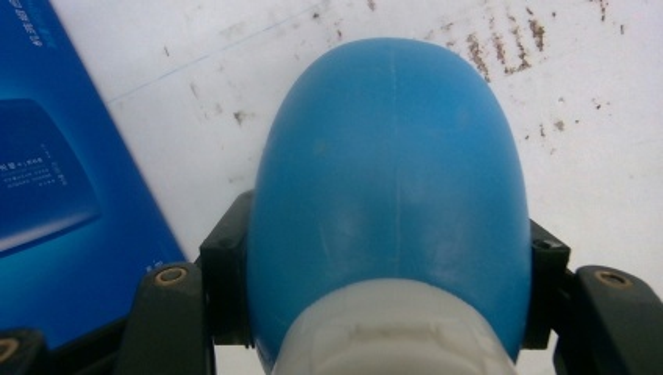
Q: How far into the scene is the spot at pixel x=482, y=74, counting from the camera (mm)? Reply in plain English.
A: Relative to the camera, the spot at pixel x=482, y=74 sits at a depth of 197 millimetres.
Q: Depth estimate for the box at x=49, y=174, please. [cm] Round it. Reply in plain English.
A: Measured from the camera, the box at x=49, y=174 is 17 centimetres away.
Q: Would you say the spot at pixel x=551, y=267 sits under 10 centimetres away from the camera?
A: Yes.
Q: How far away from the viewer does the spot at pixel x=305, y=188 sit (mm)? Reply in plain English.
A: The range from the camera to the spot at pixel x=305, y=188 is 72 millimetres.
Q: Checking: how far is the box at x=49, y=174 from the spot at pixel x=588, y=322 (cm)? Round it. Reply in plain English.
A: The 3D distance between the box at x=49, y=174 and the spot at pixel x=588, y=322 comes to 22 centimetres.
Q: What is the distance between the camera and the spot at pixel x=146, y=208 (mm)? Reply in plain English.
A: From the viewpoint of this photo, the spot at pixel x=146, y=208 is 224 millimetres away.
